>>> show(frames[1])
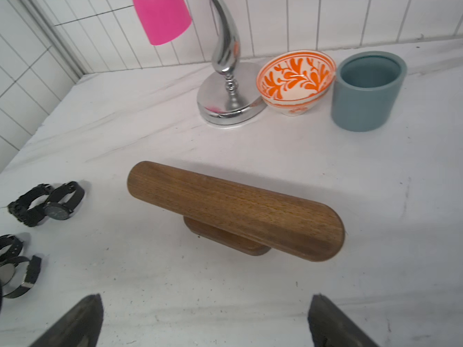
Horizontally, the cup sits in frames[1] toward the right.
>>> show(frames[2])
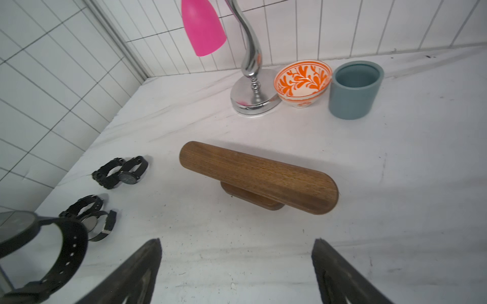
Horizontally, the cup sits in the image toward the right.
